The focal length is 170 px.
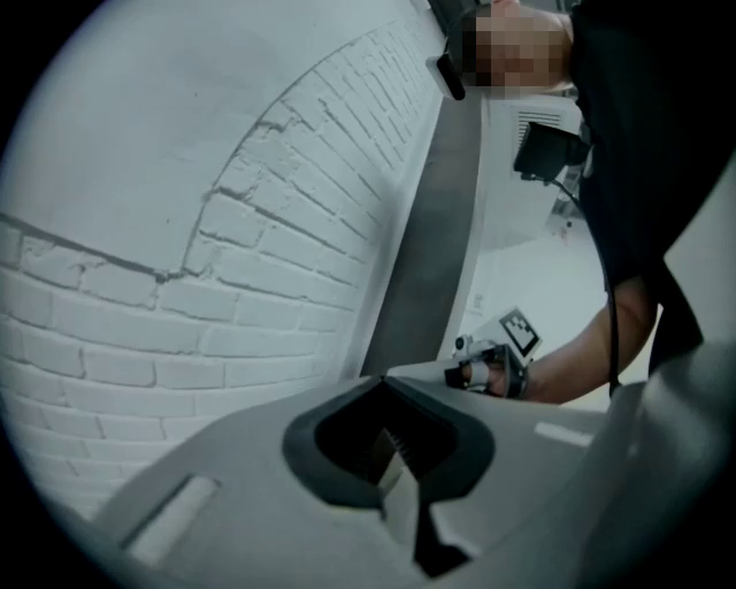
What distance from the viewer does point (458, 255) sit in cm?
42.1

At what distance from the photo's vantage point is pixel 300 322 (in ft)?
1.132

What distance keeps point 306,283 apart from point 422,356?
0.338 m

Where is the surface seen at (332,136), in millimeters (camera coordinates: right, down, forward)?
(-73, -308, 267)

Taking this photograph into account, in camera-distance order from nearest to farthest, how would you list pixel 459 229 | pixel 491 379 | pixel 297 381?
pixel 491 379 < pixel 297 381 < pixel 459 229

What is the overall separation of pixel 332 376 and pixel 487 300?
2.726 m

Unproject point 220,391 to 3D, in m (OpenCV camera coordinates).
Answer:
(-0.267, 0.175, 0.227)

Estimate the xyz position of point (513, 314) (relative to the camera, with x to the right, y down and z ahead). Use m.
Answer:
(0.186, 0.028, 0.188)

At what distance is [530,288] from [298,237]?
9.862 feet

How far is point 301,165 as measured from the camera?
247 mm

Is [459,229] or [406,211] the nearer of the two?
[459,229]

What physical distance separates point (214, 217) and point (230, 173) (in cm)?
6.6

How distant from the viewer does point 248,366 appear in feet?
0.882

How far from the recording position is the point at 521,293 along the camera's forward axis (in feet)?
6.834

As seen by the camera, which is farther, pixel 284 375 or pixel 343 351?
pixel 343 351

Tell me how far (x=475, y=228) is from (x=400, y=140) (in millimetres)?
347

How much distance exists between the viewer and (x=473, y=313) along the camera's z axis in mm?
2522

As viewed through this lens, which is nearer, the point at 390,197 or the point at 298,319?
the point at 298,319

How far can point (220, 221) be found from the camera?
7.18 inches

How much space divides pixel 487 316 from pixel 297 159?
2.950 m

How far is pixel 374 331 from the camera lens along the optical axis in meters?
0.515

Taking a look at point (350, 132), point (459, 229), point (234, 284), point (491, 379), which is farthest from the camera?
point (459, 229)

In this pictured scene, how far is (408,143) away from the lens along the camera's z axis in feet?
1.482
